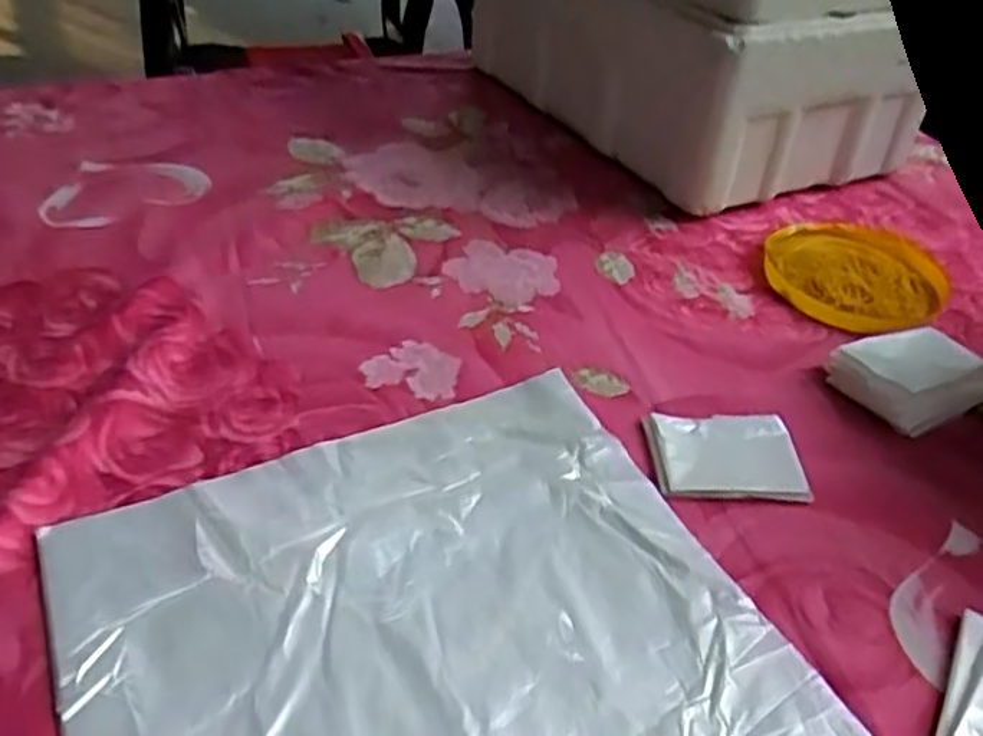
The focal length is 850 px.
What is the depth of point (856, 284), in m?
0.65
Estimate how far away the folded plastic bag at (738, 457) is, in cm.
49.6
